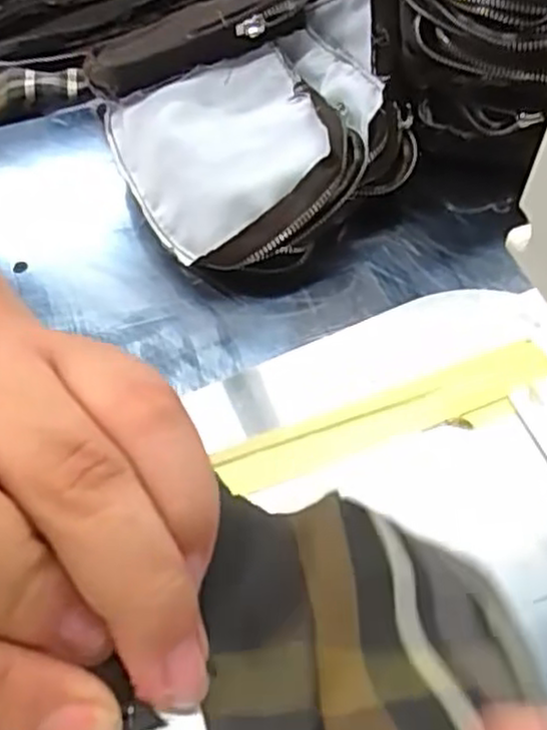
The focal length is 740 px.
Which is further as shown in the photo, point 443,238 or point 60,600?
point 443,238

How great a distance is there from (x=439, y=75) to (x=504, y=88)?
0.04m

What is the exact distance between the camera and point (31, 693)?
0.13 meters

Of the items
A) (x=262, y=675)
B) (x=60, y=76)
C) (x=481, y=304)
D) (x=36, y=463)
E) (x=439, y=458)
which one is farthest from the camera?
(x=60, y=76)

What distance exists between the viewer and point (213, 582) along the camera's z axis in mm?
171

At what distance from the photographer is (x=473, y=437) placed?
1.109ft

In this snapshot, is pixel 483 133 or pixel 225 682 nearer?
pixel 225 682

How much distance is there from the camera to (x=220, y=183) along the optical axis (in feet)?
1.24

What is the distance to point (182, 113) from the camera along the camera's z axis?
1.330 feet

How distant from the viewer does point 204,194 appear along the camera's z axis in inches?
14.97

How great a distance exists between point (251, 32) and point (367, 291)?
166 mm

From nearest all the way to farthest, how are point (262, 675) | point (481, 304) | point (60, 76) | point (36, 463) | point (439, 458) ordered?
point (36, 463) < point (262, 675) < point (439, 458) < point (481, 304) < point (60, 76)

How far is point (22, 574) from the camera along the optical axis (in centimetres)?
12.7

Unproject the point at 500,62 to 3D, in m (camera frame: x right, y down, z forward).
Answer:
(0.115, -0.153, 0.368)

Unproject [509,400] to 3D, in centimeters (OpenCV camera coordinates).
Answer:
(11.2, 1.7, 34.9)

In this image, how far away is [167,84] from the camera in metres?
0.41

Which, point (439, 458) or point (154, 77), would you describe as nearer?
point (439, 458)

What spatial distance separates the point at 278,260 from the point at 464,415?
13.1cm

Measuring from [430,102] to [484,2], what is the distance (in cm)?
6.8

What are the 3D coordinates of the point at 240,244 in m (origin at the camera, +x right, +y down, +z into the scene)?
(-0.016, -0.061, 0.370)

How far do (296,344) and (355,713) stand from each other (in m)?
0.23

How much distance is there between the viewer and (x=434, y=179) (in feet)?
1.47

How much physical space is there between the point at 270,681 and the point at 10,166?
0.40 metres
